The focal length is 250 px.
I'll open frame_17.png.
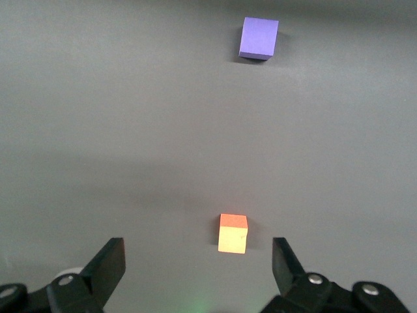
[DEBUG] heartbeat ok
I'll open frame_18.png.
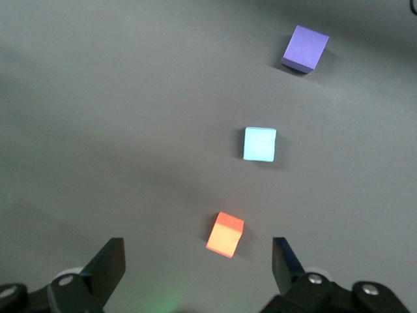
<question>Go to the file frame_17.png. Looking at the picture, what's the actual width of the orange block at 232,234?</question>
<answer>61 millimetres</answer>
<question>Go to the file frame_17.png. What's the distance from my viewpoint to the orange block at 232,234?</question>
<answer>550 millimetres</answer>
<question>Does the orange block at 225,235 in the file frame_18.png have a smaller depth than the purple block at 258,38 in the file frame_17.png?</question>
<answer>no</answer>
